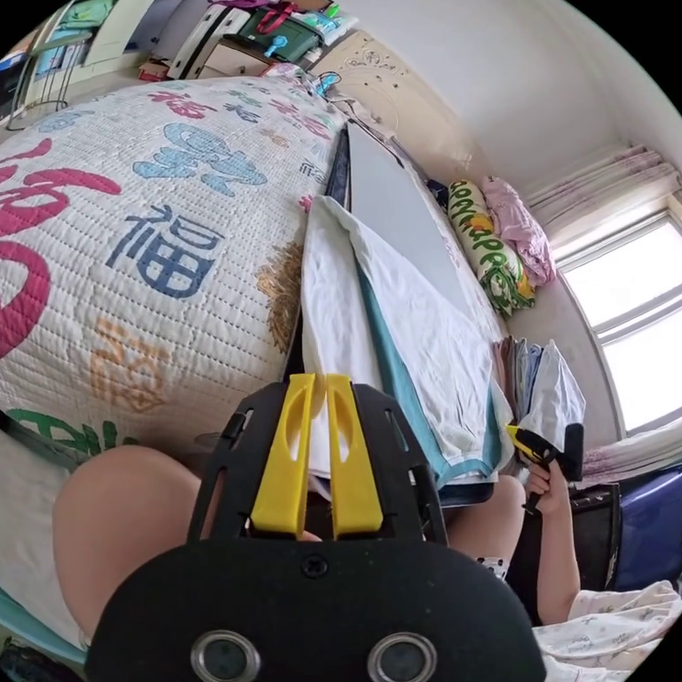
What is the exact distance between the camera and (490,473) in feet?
1.398

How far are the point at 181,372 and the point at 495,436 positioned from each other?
63.8 centimetres

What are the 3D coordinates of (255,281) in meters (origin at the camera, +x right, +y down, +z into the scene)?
(-0.084, -0.061, 0.238)

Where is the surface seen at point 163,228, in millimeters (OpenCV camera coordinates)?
(-162, -111, 187)

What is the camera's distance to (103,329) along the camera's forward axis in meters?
0.134

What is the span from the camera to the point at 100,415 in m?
0.154

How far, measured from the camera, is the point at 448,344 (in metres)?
0.492

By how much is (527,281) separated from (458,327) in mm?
1515

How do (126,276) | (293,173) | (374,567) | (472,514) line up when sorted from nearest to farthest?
(374,567), (126,276), (293,173), (472,514)

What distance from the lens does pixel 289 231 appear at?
0.330 metres

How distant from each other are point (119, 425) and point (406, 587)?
264 mm

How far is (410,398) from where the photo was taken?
31.7 centimetres

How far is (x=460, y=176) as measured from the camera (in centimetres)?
198.5

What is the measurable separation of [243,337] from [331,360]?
92 millimetres

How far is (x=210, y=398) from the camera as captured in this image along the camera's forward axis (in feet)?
0.631

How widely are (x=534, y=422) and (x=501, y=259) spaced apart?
1.138 metres

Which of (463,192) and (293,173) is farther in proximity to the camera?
(463,192)

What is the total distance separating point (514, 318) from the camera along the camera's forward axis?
1.727m

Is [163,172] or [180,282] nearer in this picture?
[180,282]

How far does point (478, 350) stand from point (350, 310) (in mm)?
482

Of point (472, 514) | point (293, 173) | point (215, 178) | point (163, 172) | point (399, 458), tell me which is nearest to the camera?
point (399, 458)

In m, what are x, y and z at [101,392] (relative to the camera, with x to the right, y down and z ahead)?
(-0.196, 0.036, 0.143)
